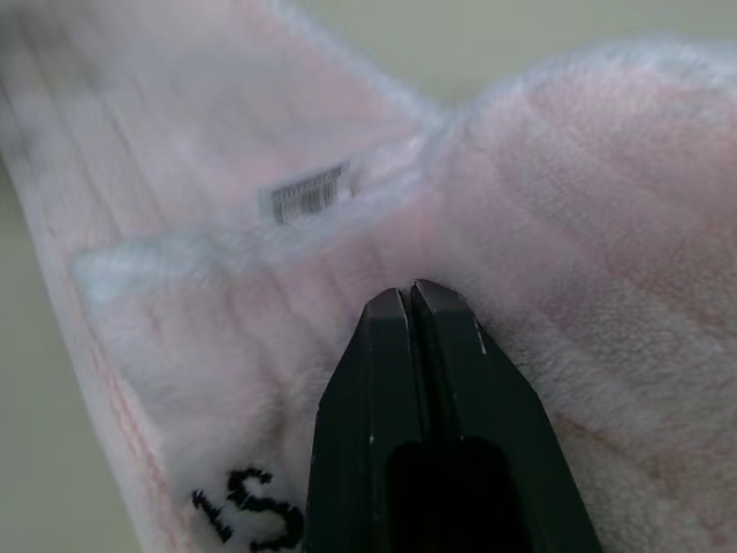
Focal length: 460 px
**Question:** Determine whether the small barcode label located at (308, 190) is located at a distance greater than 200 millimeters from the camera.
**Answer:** No

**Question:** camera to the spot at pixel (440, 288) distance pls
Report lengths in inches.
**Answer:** About 3.5 inches

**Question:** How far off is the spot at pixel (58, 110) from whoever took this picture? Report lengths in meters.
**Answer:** About 0.155 meters

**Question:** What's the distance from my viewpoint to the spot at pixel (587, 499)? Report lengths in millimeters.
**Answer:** About 70 millimeters

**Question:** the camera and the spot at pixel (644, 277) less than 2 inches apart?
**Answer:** No

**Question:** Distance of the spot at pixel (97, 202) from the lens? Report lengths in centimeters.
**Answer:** About 12.2 centimeters

